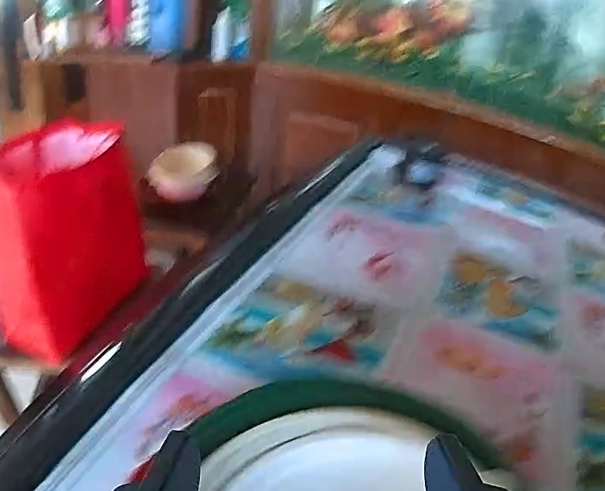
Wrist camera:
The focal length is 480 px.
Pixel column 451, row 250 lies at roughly 50 cm from the camera.
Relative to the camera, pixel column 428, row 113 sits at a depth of 132 cm.
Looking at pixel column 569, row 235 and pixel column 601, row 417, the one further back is pixel column 569, row 235.
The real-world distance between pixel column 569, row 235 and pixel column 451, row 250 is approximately 22 cm.
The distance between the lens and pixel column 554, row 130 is 122 cm.
